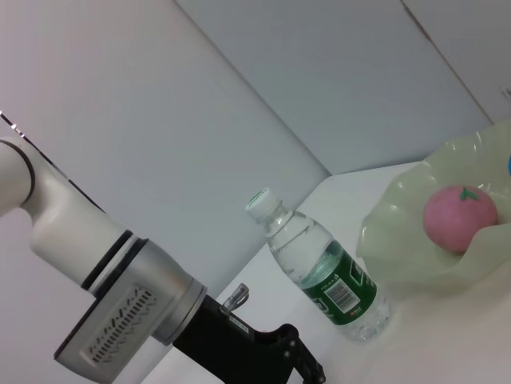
What sign is the fruit plate located at x=394, y=247's horizontal offset from centre if leftward counts as positive, negative or positive?
negative

Would the fruit plate located at x=394, y=247 sit on the left once the photo is rotated through 180 degrees?
yes

